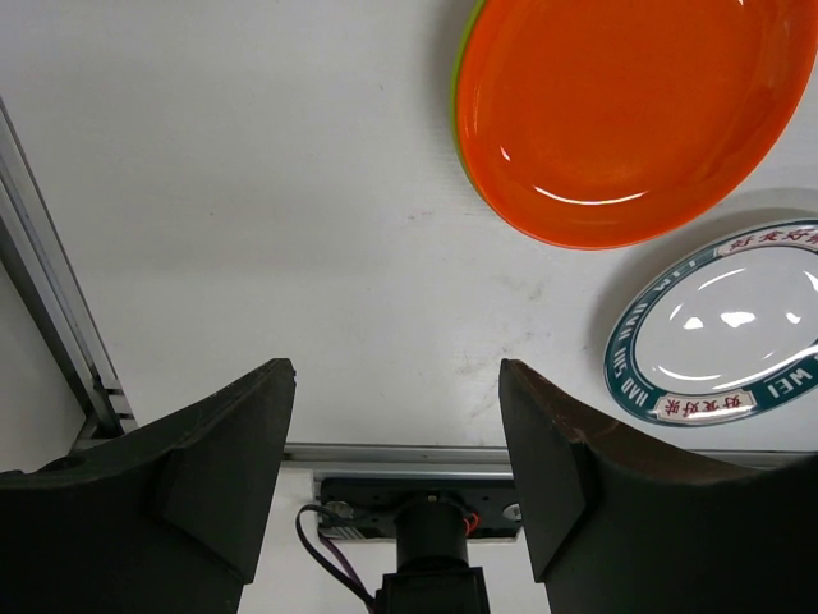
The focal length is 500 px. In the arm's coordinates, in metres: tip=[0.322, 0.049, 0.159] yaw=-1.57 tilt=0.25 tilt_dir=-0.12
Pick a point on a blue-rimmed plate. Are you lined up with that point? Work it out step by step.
Blue-rimmed plate: at (713, 346)
Going straight down, the gripper lands at: (392, 181)
Error right in the image ≈ 0.223 m
Error up in the image ≈ -0.127 m
Image right, in the arm's axes = (cos(yaw), sin(yaw)) = (cos(-1.57), sin(-1.57)) = (0.001, -1.000)
Image up, in the arm's axes = (-sin(yaw), cos(yaw)) = (1.000, 0.001)
Move = error right × image right + error up × image up = 0.223 × (0.001, -1.000) + (-0.127) × (1.000, 0.001) = (-0.127, -0.223) m
Target = tip + move = (0.322, 0.049) + (-0.127, -0.223) = (0.195, -0.174) m
Length of the move = √((-0.127)² + (-0.223)²) = 0.257 m
Lined up (within 0.02 m)? 0.257 ≥ 0.02, so no
